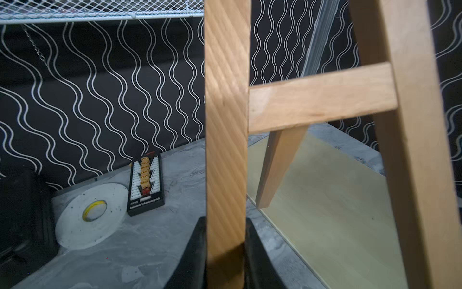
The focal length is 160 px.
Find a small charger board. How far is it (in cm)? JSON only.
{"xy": [145, 200], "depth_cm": 32.5}
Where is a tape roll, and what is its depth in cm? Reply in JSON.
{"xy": [92, 216], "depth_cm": 30.9}
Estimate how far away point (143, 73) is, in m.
0.35
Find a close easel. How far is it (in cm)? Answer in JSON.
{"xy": [392, 88], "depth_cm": 7.3}
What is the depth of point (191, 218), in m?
0.32
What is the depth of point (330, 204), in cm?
34.5
